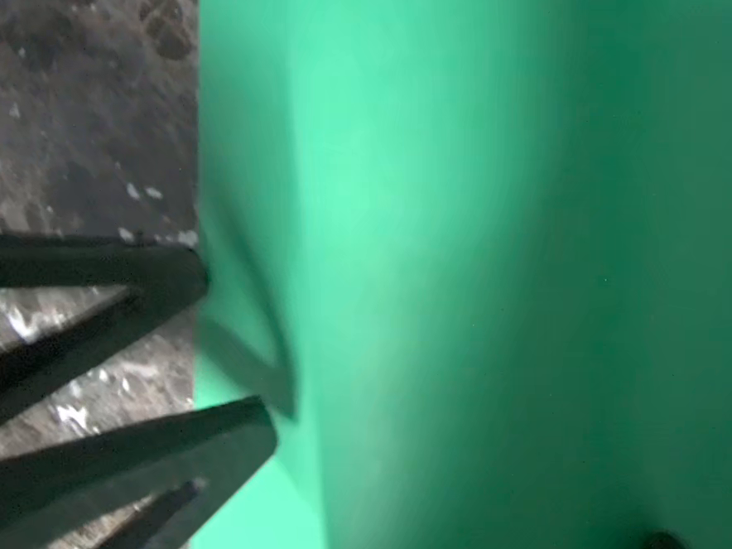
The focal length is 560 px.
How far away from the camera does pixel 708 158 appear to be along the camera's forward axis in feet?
0.236

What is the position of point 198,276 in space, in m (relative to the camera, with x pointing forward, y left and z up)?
(0.155, 0.040, 0.000)

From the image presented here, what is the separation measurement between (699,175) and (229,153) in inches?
4.17

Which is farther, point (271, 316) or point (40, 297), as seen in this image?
point (40, 297)

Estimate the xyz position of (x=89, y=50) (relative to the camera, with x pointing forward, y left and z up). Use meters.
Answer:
(0.171, 0.072, 0.057)

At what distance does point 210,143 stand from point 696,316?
11.7 centimetres

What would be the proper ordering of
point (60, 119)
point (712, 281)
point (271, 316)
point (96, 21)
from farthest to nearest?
point (60, 119) → point (96, 21) → point (271, 316) → point (712, 281)

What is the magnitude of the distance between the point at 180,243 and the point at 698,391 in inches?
5.22

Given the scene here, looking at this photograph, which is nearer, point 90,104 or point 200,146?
point 200,146

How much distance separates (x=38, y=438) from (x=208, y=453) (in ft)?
0.497

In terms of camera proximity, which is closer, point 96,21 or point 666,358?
point 666,358

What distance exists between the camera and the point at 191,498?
0.415 ft

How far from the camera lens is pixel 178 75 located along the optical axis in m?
0.149

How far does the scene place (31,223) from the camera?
0.212 m

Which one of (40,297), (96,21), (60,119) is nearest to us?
(96,21)

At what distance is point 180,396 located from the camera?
0.589 ft

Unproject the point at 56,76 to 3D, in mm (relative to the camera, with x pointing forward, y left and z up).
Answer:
(184, 85, 54)

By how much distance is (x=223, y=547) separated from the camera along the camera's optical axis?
18.4cm

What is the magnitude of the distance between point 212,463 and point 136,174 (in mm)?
81

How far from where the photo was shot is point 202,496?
0.128m

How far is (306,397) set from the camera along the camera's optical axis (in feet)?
0.462

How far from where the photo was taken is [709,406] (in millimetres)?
79

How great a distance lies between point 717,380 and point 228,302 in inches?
4.62
